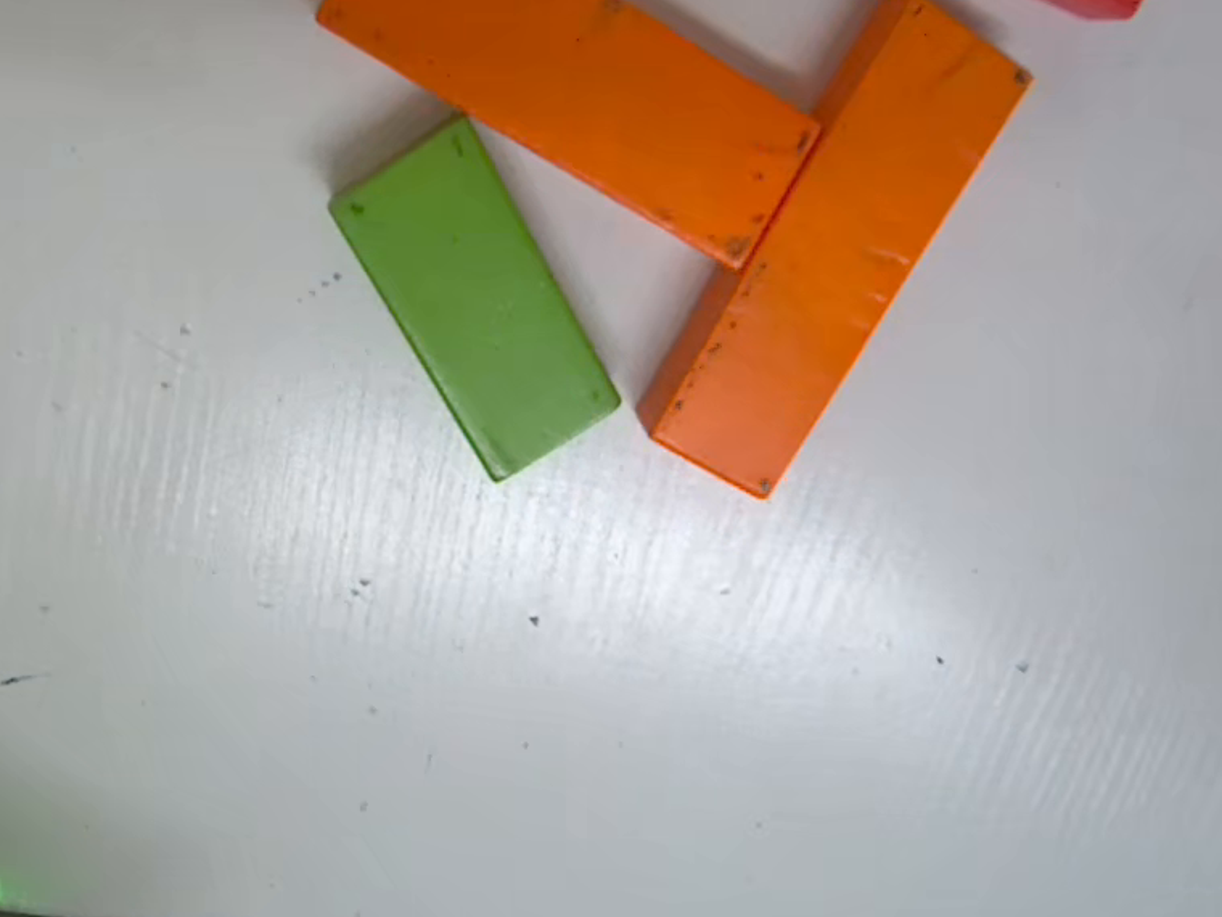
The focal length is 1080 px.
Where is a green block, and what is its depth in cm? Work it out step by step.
Pixel: (436, 229)
Edge pixels: (396, 160), (564, 442)
Span in pixels = √((564 - 396)² + (442 - 160)²) = 328 px
Actual span ≈ 5.9 cm
Depth = focal length × actual span / span in pixels = 1080 × 5.9 / 328 = 19.4 cm
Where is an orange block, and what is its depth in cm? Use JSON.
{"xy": [479, 15], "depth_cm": 18.6}
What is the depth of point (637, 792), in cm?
25.0
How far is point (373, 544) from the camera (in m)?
0.228
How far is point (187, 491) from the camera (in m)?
0.222
